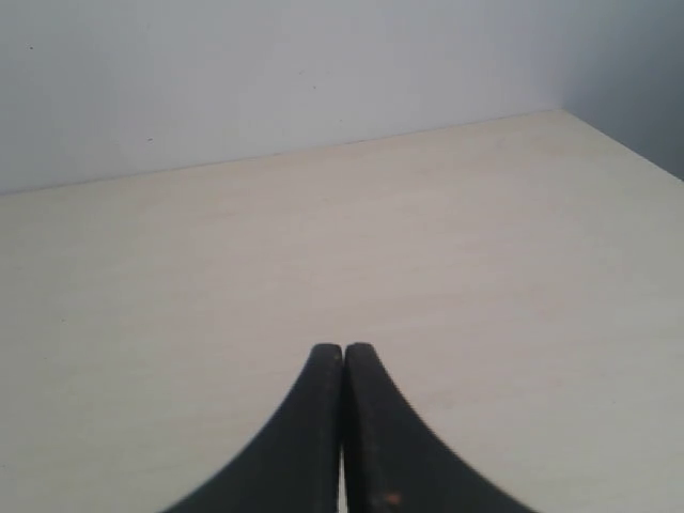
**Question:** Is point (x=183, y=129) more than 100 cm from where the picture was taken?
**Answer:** No.

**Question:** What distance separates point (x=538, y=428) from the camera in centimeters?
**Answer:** 29 cm.

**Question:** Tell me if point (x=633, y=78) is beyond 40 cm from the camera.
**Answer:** Yes.

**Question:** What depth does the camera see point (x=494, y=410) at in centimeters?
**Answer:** I'd estimate 31 cm.

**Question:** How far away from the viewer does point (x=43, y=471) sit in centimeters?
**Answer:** 31 cm.

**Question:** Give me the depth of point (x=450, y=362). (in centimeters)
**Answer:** Around 34 cm.

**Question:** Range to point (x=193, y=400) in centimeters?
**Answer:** The camera is 34 cm from point (x=193, y=400).

